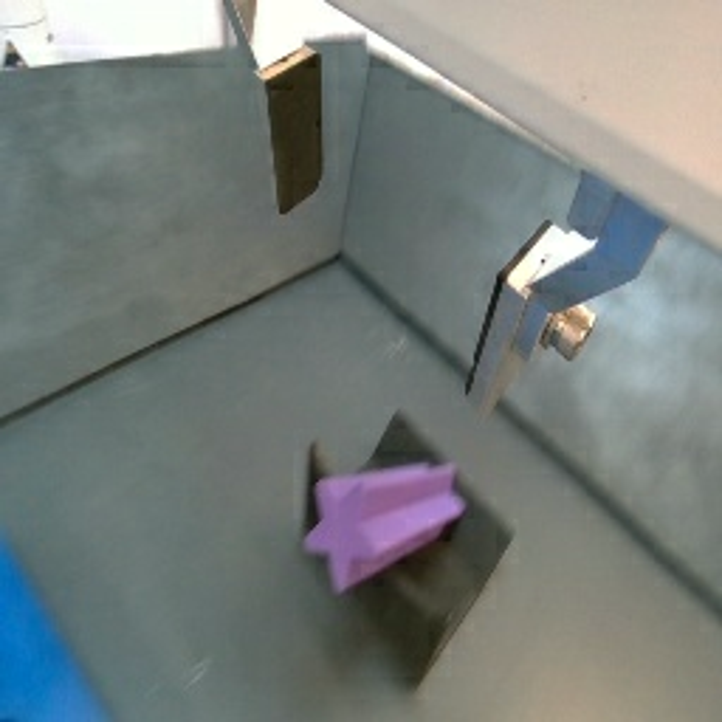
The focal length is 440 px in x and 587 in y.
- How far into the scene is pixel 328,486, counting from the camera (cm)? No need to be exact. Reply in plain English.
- The range from the camera to pixel 328,486 is 23 cm.
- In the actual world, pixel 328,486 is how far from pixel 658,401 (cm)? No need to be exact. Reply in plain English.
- From pixel 328,486 to pixel 658,401 it is 33 cm.
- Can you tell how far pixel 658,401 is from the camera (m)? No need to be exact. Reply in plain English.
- Pixel 658,401 is at a depth of 0.40 m.
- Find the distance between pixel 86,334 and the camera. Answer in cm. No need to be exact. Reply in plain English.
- From the lens, pixel 86,334 is about 40 cm away.
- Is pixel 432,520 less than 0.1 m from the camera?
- No
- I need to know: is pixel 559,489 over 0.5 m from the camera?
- No
